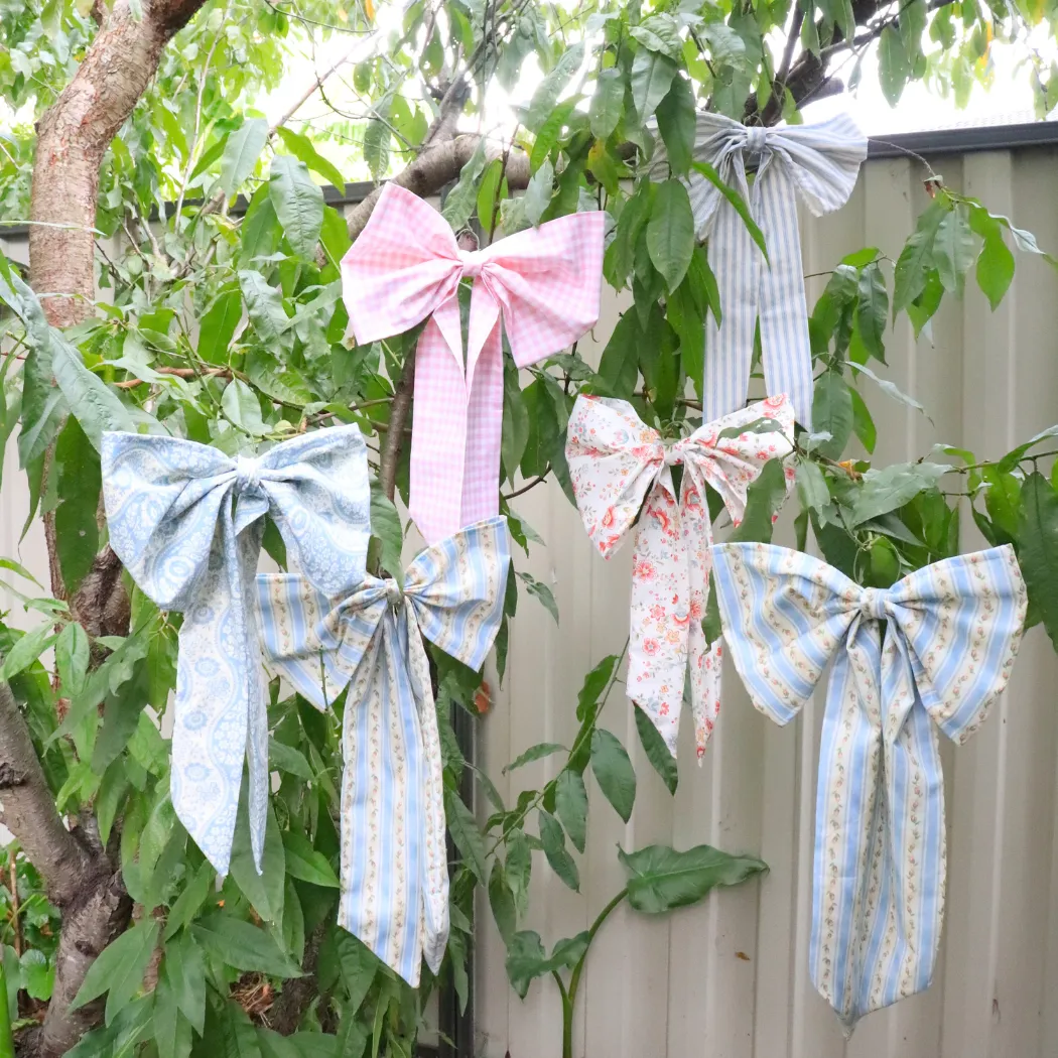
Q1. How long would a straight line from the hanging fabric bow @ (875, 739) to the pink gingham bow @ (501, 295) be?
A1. ~41.4 cm

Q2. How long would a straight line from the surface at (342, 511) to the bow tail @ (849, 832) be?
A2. ~41.6 cm

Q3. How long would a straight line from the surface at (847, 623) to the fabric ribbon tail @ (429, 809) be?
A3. ~33.4 cm

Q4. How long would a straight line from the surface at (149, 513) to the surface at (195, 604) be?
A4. ~8.1 cm

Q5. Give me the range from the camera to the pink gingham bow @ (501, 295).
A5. Close to 104.3 cm.

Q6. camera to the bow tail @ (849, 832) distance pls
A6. Depth: 98.8 cm.

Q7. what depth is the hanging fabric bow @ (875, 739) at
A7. I'd estimate 97.6 cm.

